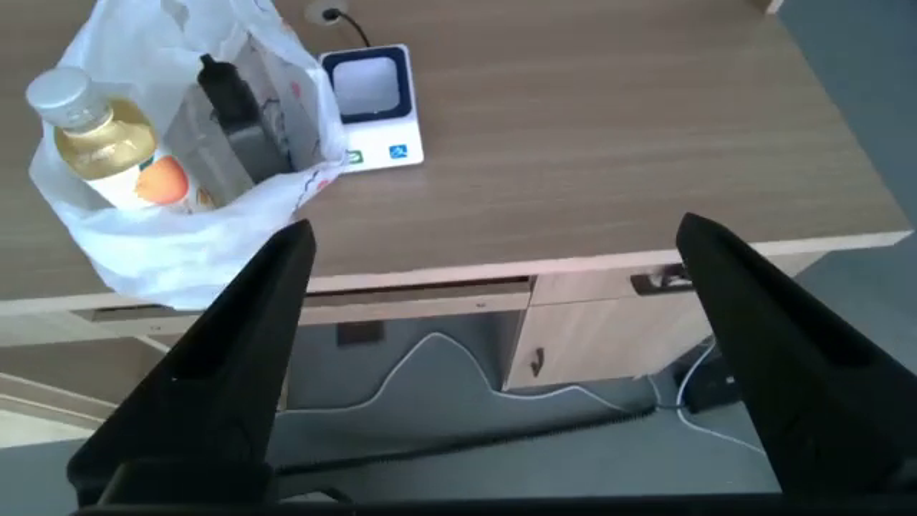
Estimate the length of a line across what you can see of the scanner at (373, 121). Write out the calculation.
Real size ≈ 12.5 cm
Edges: (362, 47), (381, 167)
Size in pixels = √((381 - 362)² + (167 - 47)²) = 121 px
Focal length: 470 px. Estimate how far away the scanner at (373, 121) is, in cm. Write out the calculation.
Distance from the camera = focal length × real size / size in pixels = 470 × 12.5 / 121 = 48.6 cm
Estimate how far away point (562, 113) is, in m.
0.53
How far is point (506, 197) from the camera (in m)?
0.47
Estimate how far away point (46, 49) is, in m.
0.61
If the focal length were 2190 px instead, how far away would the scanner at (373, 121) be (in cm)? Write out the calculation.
Distance from the camera = focal length × real size / size in pixels = 2190 × 12.5 / 121 = 226.2 cm
